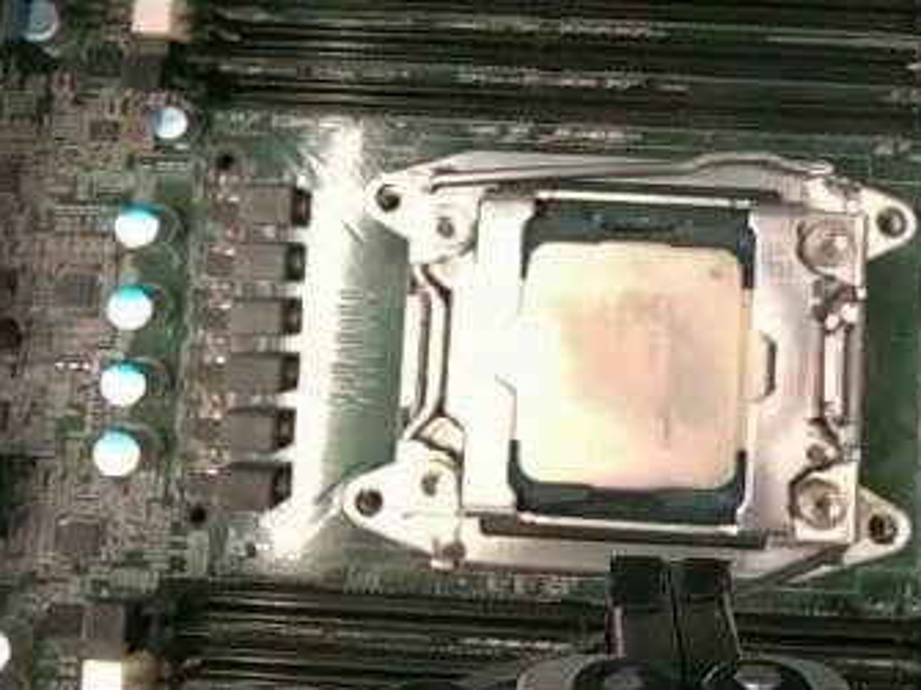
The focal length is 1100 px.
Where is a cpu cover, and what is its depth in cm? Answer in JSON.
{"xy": [853, 314], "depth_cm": 19.7}
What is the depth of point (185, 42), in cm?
19.8
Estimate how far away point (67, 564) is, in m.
0.200
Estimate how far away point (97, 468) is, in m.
0.202
